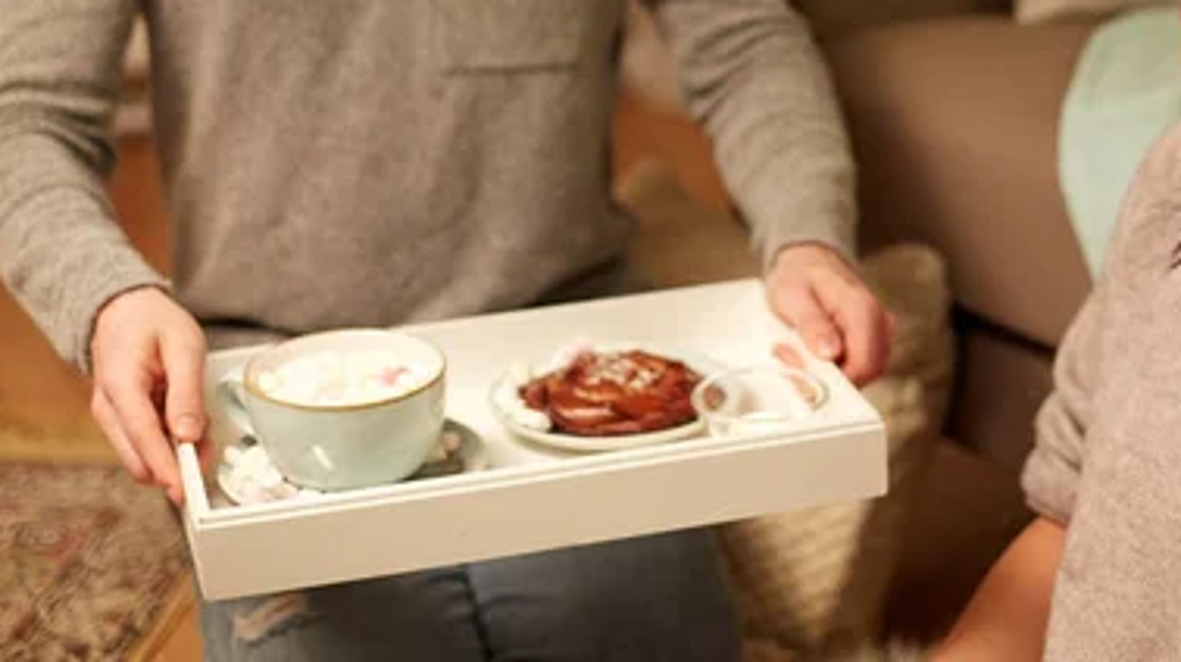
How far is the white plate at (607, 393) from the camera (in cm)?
136.9
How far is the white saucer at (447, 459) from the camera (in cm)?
130.9
